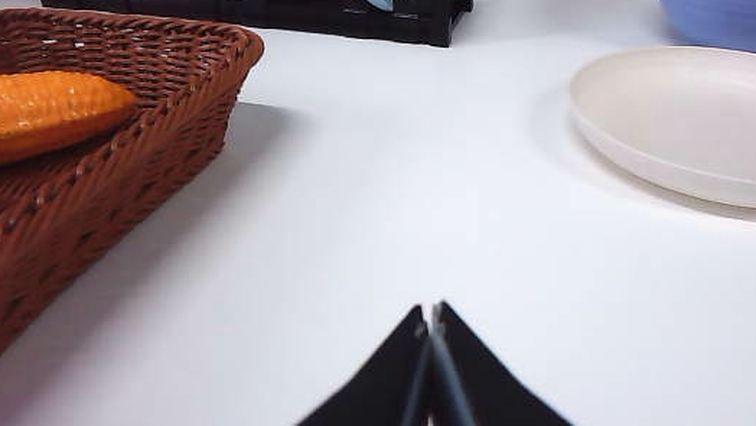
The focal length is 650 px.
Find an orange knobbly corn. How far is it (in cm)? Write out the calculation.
Location: (38, 114)
Opposite edges: (41, 72), (50, 152)
Span in the image = sqrt((50 - 41)^2 + (152 - 72)^2) = 81 px
Actual span: about 4.4 cm
Distance = focal length * actual span / span in the image = 650 * 4.4 / 81 = 35.3 cm
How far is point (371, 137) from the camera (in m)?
0.43
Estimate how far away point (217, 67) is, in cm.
35.0
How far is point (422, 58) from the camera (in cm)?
55.5
